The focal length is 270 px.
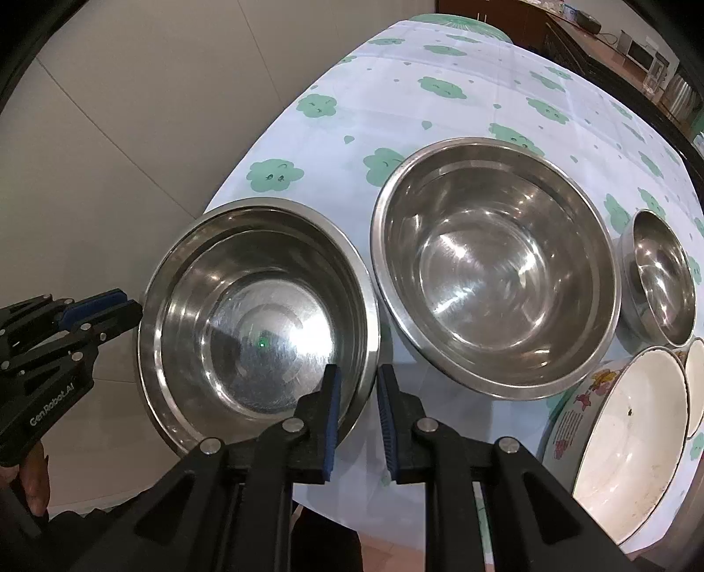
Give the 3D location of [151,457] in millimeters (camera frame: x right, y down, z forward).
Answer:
(-547, 416, 480)

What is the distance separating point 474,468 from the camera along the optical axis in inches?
2.43

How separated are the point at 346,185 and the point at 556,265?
0.19 metres

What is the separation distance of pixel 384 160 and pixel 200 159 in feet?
1.43

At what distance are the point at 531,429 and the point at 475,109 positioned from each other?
13.24 inches

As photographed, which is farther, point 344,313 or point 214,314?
point 214,314

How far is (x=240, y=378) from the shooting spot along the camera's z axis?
0.587 feet

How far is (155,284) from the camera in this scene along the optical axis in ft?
0.50

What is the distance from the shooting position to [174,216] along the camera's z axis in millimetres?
438

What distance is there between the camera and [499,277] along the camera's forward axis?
188 millimetres

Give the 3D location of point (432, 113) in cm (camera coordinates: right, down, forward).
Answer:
(8.8, -21.4, 24.1)

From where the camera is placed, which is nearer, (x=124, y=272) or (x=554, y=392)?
(x=554, y=392)

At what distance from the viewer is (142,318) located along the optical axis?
14.7 centimetres

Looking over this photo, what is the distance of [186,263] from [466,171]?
21.7 centimetres

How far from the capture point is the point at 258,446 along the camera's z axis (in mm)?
66

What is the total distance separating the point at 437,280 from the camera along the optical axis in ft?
0.64

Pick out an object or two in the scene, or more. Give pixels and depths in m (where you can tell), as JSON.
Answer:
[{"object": "small steel bowl", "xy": [659, 277]}, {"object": "larger steel bowl", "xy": [493, 264], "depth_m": 0.191}]
